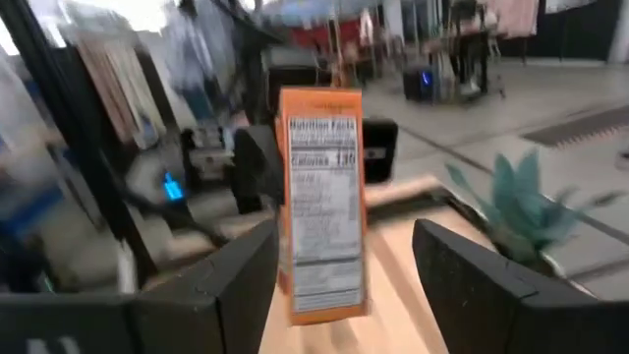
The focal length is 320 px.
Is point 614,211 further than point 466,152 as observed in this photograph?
No

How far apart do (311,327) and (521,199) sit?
14.91 inches

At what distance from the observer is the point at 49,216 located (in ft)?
8.908

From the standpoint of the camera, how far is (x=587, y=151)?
3136mm

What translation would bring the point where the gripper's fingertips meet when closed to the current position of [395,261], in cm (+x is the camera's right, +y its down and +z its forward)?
(15.1, 14.9, 53.2)

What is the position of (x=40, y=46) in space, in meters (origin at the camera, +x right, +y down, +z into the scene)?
(-0.449, -0.215, 0.515)

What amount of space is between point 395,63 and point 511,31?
1822 mm

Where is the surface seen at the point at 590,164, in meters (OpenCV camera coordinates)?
(2.520, -0.123, 2.892)

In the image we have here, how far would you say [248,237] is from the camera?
0.290 feet

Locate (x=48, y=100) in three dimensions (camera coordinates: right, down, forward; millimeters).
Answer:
(-455, -132, 537)

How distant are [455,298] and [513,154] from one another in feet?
12.555

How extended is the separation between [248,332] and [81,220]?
11.704 feet

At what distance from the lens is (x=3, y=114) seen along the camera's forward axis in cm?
239.7

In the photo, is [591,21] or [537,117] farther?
[591,21]

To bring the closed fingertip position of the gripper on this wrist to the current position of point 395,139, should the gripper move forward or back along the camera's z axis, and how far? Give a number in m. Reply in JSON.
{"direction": "forward", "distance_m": 0.210}

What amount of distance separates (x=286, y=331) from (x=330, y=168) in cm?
46.2

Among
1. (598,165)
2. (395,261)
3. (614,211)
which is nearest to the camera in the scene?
(395,261)

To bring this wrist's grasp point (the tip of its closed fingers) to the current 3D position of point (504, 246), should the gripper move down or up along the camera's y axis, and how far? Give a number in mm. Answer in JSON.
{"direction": "down", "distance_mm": 76}

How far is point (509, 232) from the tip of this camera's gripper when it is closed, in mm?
417

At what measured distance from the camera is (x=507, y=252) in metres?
0.443

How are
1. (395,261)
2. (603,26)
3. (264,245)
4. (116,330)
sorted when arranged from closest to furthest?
(116,330)
(264,245)
(395,261)
(603,26)

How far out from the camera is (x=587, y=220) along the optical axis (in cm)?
226.1

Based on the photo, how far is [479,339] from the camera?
2.78 inches

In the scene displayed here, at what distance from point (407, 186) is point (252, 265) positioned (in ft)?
3.022

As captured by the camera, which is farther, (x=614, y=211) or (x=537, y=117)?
(x=537, y=117)

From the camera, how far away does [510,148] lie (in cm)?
344.6

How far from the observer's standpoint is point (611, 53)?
4.932 metres
